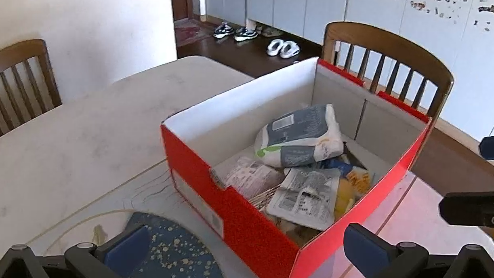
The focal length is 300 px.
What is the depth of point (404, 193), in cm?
39.5
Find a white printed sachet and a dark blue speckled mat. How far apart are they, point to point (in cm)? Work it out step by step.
White printed sachet: at (307, 198), depth: about 30.6 cm
Dark blue speckled mat: at (177, 264), depth: about 31.7 cm
Offset in the image plane: about 15.9 cm
Depth offset = 31.7 - 30.6 = 1.1 cm
Straight-line distance = sqrt(offset in the image plane^2 + depth offset^2) = sqrt(15.9^2 + 1.1^2) = 15.9 cm
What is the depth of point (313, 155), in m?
0.362
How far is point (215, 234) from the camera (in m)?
0.349
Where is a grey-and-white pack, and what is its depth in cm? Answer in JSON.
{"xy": [301, 137], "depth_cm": 39.1}
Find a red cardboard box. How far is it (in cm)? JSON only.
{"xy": [246, 228], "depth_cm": 27.1}
